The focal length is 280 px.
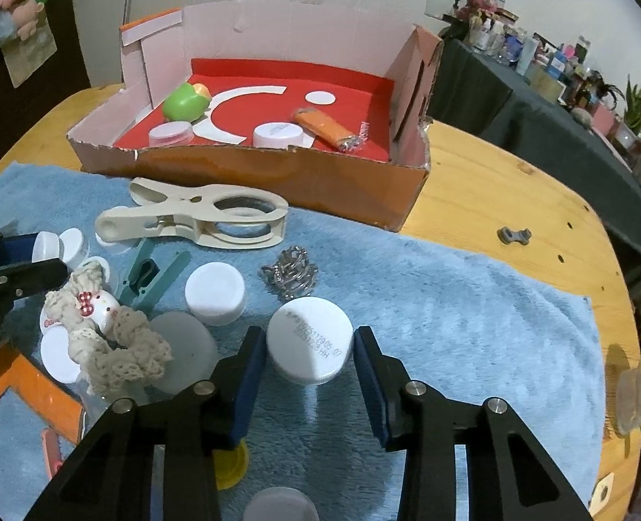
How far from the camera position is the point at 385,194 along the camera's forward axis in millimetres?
153

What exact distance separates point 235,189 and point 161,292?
0.073 meters

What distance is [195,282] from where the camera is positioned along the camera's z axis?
0.423ft

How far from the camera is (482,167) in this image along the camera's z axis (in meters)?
0.256

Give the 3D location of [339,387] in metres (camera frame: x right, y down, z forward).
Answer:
(0.009, 0.059, 0.122)

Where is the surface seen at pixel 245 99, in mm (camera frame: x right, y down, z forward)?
(-78, -171, 255)

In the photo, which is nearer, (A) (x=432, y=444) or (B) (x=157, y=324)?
(A) (x=432, y=444)

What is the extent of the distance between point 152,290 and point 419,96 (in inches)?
8.94

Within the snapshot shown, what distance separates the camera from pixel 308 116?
0.731ft

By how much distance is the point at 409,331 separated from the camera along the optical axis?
0.141 meters

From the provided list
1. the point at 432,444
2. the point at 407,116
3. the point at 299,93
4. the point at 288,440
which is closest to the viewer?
the point at 432,444

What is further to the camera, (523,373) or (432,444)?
(523,373)

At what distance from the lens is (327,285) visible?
15.0 cm

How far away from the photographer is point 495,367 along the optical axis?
0.133m

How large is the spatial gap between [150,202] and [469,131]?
682 millimetres

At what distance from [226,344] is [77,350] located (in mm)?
72

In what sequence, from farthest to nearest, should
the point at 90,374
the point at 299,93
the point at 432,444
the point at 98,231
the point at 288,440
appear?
1. the point at 299,93
2. the point at 98,231
3. the point at 288,440
4. the point at 90,374
5. the point at 432,444

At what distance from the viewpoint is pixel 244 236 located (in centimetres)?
15.5

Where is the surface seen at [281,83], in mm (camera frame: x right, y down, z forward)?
(-44, -207, 280)

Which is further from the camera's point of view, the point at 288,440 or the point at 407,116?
the point at 407,116

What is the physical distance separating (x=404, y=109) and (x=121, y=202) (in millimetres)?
250

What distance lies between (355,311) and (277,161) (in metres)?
0.089

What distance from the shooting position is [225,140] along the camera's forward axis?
0.206m
